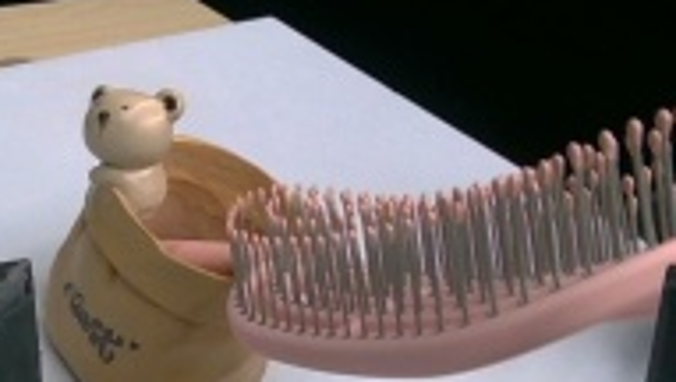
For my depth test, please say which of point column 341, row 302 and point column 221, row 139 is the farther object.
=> point column 221, row 139
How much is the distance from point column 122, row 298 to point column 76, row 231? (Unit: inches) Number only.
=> 1.3
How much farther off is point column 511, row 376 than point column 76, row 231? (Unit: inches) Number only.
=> 5.0
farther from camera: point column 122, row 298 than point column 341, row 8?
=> No.
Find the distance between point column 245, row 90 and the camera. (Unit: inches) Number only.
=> 20.5
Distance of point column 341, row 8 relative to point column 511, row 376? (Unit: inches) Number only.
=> 47.7
